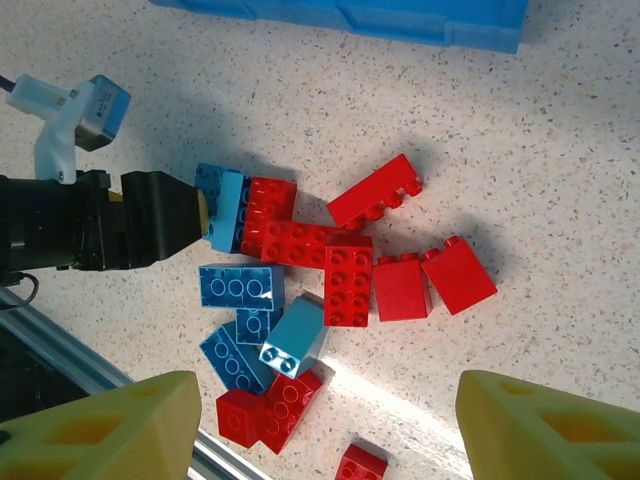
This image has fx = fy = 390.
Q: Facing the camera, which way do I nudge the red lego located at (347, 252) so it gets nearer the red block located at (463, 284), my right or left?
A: Left
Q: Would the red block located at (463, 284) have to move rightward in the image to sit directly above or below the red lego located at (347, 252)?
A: No
